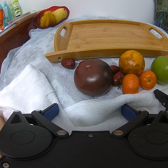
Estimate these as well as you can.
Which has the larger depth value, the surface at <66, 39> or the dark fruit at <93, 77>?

the surface at <66, 39>

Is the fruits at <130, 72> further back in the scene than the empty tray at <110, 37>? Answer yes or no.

no

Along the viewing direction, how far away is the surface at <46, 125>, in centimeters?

7.0 centimeters

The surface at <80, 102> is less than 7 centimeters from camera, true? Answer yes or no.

no

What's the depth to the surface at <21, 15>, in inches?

14.1 inches

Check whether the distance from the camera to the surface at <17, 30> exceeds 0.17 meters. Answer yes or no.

yes

